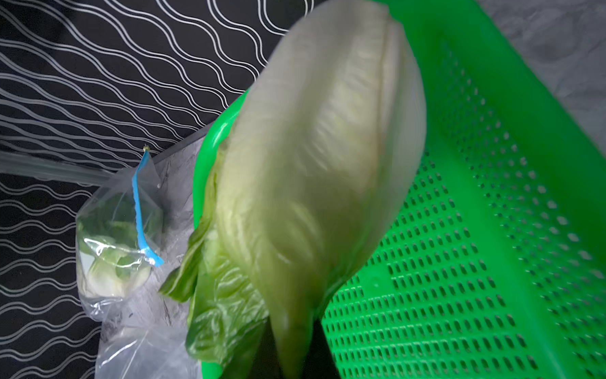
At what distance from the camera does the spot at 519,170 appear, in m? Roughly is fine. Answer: Around 0.13 meters.
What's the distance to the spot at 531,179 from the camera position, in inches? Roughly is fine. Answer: Around 5 inches.
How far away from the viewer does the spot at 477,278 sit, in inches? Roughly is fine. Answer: Around 6 inches.
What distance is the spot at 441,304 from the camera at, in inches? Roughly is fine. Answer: Around 7 inches.
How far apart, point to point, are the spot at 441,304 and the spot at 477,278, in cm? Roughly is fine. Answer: Around 3 centimeters.
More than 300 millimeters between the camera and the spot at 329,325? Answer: No.
